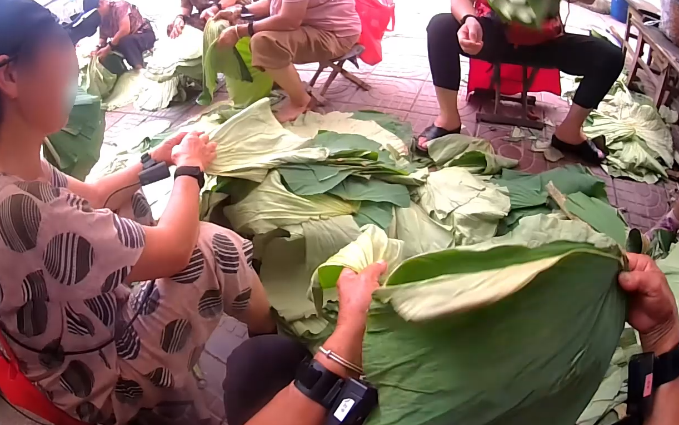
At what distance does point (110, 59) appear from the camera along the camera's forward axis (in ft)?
6.33

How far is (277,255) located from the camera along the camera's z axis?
2.485 ft

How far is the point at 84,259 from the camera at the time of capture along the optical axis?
0.33 m

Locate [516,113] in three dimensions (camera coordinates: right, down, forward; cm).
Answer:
(77.7, -40.3, 128.4)

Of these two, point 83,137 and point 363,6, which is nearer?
point 83,137

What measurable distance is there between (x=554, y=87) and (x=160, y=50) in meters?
2.01

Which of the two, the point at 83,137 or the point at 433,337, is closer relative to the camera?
the point at 433,337

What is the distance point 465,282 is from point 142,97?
7.512 feet

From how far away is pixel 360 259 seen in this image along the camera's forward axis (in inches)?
16.85

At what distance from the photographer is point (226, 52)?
4.136ft

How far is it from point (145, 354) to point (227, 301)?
188 millimetres

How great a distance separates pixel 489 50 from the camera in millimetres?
1154

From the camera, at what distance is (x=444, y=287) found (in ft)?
0.81

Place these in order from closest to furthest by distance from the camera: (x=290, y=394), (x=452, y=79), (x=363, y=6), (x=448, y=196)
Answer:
(x=290, y=394) < (x=448, y=196) < (x=452, y=79) < (x=363, y=6)

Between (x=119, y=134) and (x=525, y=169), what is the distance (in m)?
2.05

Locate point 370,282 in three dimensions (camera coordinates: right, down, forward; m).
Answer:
(0.035, 0.078, 0.373)

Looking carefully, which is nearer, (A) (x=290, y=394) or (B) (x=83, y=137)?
(A) (x=290, y=394)

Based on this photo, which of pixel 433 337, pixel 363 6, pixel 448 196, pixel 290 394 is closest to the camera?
pixel 433 337

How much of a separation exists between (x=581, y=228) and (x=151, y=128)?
1958mm

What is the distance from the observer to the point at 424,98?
4.785 ft

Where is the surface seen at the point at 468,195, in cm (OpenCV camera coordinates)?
(35.7, -4.2, 89.4)

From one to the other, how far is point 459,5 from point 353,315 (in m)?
1.00

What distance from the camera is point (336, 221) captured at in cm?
76.2
